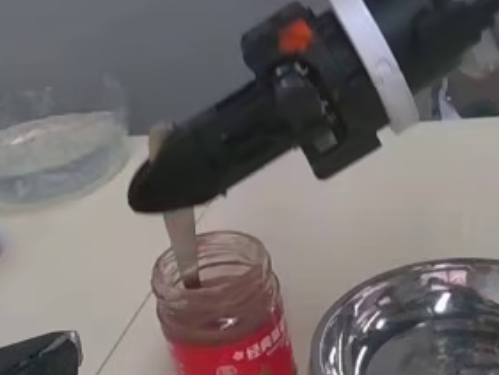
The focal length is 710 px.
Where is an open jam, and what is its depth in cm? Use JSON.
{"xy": [222, 326], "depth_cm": 30.3}
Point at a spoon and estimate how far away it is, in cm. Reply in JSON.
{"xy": [183, 240], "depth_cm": 31.5}
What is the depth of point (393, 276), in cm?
37.4
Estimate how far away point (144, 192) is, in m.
0.301
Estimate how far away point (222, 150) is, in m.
0.275
